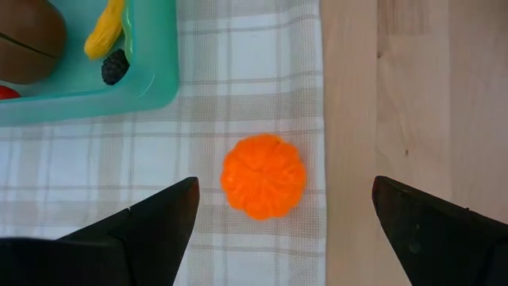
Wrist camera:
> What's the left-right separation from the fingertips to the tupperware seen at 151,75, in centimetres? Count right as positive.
-7
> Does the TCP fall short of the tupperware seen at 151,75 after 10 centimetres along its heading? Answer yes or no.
no
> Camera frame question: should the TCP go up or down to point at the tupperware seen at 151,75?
up
